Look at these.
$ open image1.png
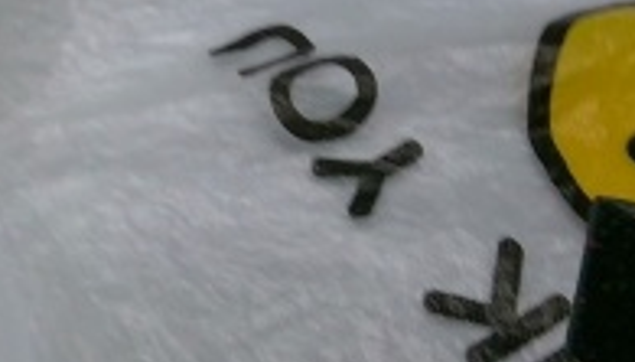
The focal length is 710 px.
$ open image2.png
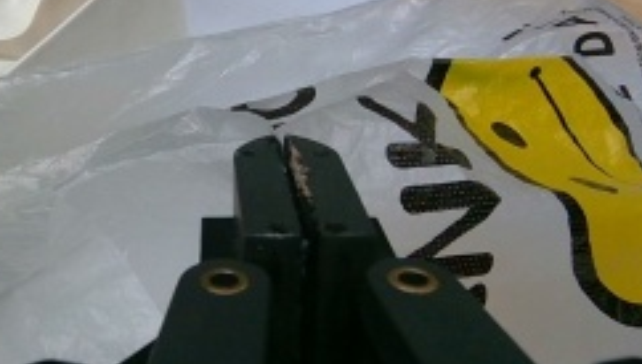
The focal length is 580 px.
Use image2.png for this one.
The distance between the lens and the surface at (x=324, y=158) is 4.0 inches.
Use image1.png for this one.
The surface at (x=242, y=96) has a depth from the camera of 8.4 inches.
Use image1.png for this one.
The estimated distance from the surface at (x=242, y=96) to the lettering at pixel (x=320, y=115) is 1.0 inches.
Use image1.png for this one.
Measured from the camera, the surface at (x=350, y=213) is 7.5 inches away.
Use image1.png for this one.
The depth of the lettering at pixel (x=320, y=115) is 8.2 inches.
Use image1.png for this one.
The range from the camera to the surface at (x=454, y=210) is 7.5 inches.
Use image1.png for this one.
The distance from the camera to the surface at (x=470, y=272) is 7.1 inches.
